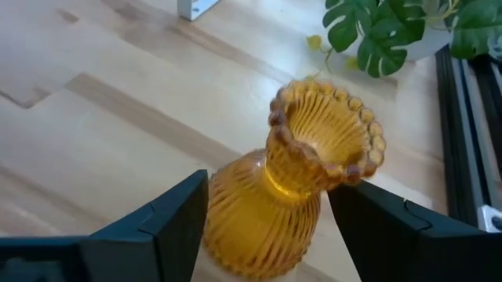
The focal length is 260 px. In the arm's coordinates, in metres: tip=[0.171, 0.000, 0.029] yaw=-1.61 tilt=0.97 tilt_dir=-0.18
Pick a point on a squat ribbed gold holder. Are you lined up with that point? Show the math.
Squat ribbed gold holder: pixel (253, 183)
Going straight down, the gripper lands at: (253, 216)
Offset right in the image ≈ -0.011 m
Offset up in the image ≈ -0.003 m
Image right, in the arm's axes = (cos(yaw), sin(yaw)) = (cos(-1.61), sin(-1.61)) = (-0.039, -0.999)
Image up, in the arm's axes = (-sin(yaw), cos(yaw)) = (0.999, -0.039)
Move = offset right × image right + offset up × image up = -0.011 × (-0.039, -0.999) + (-0.003) × (0.999, -0.039) = (-0.003, 0.011) m
Target = tip + move = (0.171, 0.000) + (-0.003, 0.011) = (0.168, 0.011) m
Distance to move = √((-0.003)² + 0.011²) = 0.011 m
Lined up (within 0.02 m)? 0.011 < 0.02, so yes
